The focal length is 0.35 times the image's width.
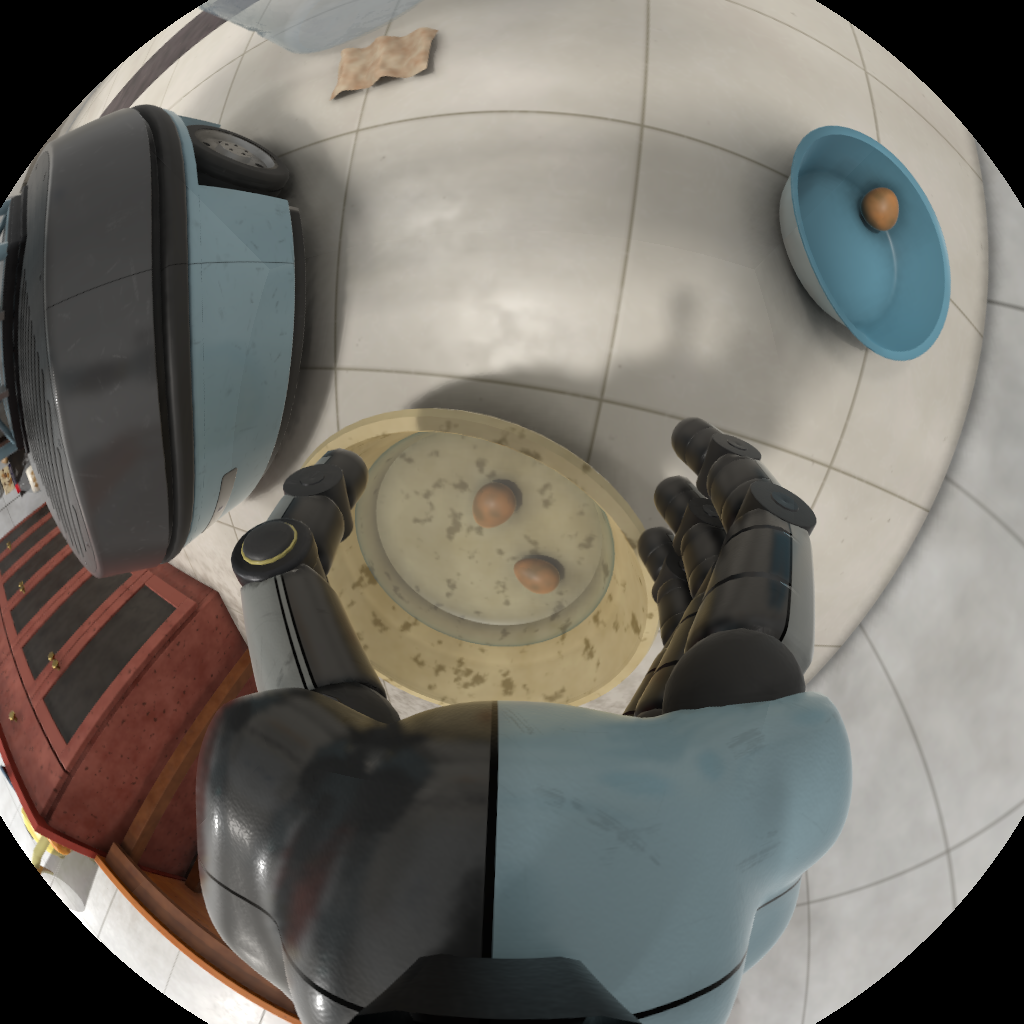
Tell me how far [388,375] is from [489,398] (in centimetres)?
11.7

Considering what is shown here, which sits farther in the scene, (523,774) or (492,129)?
(492,129)

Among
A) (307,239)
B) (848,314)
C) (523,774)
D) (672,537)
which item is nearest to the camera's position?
(523,774)

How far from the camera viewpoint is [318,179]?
24.0 cm

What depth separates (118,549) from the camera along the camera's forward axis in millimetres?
190

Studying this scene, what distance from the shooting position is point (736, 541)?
0.072 meters

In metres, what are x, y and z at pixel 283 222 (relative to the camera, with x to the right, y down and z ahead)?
(-0.219, -0.277, 0.213)

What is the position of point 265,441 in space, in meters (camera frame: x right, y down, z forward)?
(-0.274, -0.078, 0.329)

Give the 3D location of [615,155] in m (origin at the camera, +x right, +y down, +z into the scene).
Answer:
(0.096, -0.331, 0.205)

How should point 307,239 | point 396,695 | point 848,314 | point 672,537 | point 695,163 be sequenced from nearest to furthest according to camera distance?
point 672,537
point 695,163
point 848,314
point 307,239
point 396,695

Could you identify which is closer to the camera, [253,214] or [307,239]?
[253,214]

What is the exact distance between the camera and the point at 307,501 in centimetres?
11.2

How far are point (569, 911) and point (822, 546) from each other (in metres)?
0.543

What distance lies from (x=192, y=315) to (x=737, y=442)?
347 millimetres

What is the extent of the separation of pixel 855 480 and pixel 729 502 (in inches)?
16.76

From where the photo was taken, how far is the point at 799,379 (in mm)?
274

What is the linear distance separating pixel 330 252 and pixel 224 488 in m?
0.285

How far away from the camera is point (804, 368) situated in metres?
0.267

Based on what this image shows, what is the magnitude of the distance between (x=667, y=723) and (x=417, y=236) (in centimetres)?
40.2

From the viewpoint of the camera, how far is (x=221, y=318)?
190mm

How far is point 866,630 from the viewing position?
38.4 centimetres

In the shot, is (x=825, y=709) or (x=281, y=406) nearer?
(x=825, y=709)

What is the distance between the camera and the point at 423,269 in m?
0.294
